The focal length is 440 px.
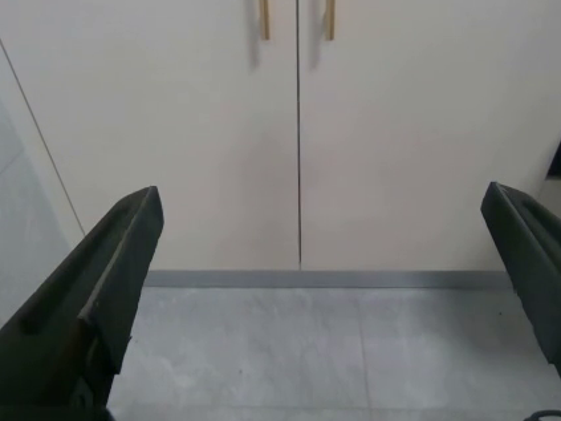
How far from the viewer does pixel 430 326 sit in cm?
91.5

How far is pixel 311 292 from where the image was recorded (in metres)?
0.98

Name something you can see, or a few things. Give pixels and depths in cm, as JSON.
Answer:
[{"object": "cabinet doors", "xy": [289, 108], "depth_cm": 66.3}]

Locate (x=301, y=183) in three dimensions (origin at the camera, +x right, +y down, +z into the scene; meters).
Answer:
(0.036, -0.045, 0.754)

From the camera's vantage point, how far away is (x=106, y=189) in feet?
2.54

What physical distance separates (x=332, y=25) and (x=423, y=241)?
448mm

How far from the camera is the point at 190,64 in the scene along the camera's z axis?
625mm

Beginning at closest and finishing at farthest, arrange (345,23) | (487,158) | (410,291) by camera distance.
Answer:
(345,23) → (487,158) → (410,291)

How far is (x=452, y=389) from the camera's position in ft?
2.69

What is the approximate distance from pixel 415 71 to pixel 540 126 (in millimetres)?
225

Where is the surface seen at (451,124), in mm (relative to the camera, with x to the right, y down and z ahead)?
(263, -132, 669)

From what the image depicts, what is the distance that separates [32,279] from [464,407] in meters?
0.80

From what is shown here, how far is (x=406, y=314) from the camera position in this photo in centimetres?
93.8

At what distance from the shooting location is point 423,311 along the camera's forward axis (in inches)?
36.94

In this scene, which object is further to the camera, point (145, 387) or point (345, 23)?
point (145, 387)

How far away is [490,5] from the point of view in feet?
1.83

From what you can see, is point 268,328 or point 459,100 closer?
point 459,100

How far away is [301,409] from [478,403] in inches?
13.04
